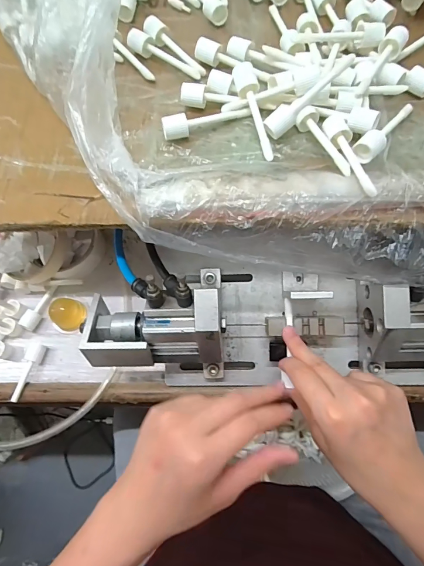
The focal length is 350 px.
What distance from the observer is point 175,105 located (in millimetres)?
325

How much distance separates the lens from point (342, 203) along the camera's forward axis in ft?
0.84

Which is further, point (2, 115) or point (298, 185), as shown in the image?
point (2, 115)

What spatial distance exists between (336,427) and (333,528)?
0.695 feet

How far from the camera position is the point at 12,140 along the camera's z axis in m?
0.33

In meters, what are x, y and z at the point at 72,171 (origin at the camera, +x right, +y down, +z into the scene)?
(-0.123, -0.099, 0.312)

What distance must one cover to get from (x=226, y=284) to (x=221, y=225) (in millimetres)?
114

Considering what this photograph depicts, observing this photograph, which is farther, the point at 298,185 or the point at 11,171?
the point at 11,171

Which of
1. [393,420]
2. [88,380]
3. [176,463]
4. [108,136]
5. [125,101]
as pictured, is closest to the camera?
[176,463]

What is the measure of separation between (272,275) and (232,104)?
0.535 ft

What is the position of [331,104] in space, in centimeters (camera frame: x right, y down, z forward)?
(10.1, -15.1, 29.9)

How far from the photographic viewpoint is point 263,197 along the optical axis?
0.26 metres

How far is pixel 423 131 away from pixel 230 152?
0.16m

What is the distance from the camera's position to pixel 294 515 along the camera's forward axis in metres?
0.40

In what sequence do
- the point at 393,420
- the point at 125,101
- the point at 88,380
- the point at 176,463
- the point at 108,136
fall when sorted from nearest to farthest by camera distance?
1. the point at 176,463
2. the point at 393,420
3. the point at 108,136
4. the point at 125,101
5. the point at 88,380

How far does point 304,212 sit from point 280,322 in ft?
0.38

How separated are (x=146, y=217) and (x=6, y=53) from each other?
26.7 centimetres

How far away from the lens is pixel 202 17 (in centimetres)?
36.0

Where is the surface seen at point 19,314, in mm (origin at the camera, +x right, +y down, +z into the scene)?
(-225, 37, 413)

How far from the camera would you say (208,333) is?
0.993ft

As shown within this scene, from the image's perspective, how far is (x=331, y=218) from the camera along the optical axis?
254 mm

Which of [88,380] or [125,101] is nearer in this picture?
[125,101]

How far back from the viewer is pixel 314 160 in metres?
0.29
